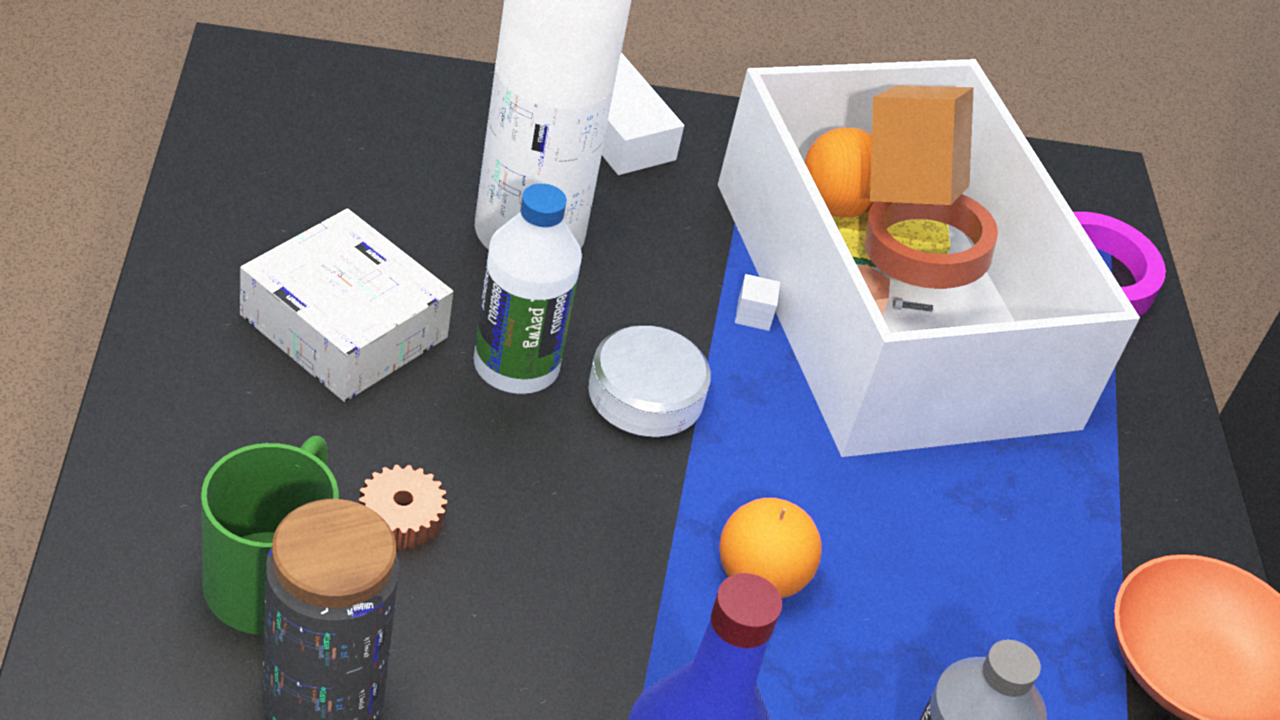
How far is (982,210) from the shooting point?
1409 millimetres

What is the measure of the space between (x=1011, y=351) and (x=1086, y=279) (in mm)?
106

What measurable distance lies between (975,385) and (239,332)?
528 millimetres

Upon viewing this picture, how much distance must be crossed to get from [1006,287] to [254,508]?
633mm

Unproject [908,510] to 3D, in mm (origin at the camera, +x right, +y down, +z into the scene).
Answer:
(191, 107, 1289)

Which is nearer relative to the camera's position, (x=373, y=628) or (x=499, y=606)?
(x=373, y=628)

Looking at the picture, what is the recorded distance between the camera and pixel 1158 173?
272.5 centimetres

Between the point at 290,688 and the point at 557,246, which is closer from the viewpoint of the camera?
the point at 290,688

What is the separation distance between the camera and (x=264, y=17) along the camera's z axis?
2.628m

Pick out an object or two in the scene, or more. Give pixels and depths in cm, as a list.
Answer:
- mug (254, 514): 116.1 cm

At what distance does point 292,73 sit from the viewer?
1516 millimetres

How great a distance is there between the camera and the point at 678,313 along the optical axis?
4.563ft

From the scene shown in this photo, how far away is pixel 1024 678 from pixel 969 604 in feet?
0.714

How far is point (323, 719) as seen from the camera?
105.2cm

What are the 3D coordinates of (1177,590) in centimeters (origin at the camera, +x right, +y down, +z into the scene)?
(37.2, 15.9, 125.5)

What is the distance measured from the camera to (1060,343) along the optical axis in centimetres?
128.7

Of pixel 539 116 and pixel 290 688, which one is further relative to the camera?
pixel 539 116

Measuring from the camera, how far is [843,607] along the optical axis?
1218 mm
